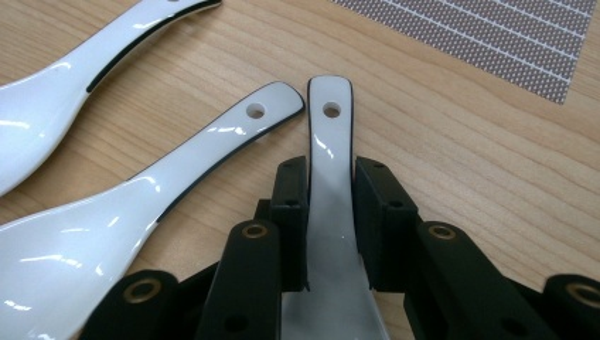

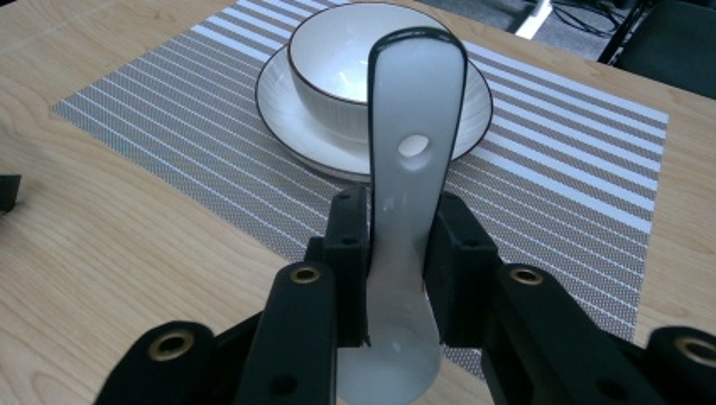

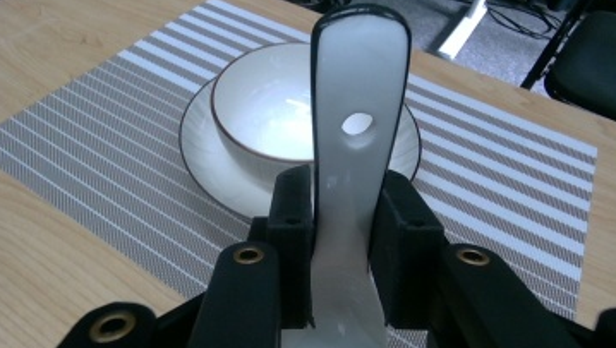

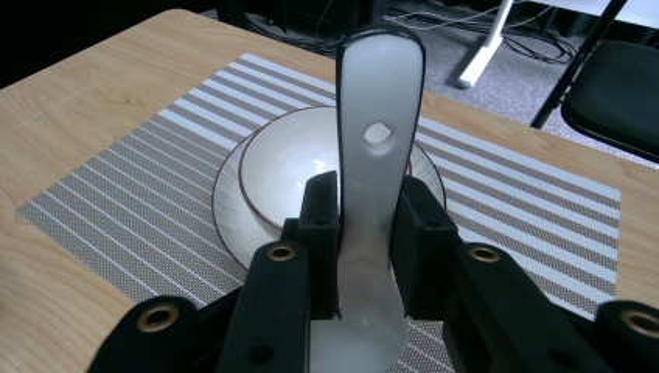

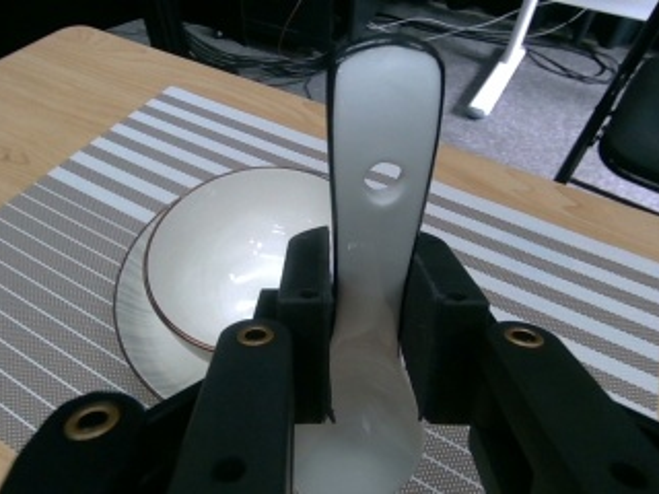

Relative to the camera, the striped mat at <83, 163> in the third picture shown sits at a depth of 28.9 centimeters.
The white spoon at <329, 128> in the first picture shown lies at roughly 9.6 centimeters from the camera.
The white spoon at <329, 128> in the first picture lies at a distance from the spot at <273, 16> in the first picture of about 7.0 centimeters.
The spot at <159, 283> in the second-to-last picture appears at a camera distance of 24.9 centimeters.
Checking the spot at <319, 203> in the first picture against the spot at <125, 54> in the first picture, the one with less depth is the spot at <319, 203> in the first picture.
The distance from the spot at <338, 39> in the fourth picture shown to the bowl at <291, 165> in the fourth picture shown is 145.2 centimeters.
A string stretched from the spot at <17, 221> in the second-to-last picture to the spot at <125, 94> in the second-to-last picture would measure 17.8 centimeters.
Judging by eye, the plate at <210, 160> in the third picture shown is 28.1 centimeters from the camera.
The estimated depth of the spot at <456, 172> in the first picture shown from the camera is 11.8 centimeters.
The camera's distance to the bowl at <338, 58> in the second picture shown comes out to 28.0 centimeters.
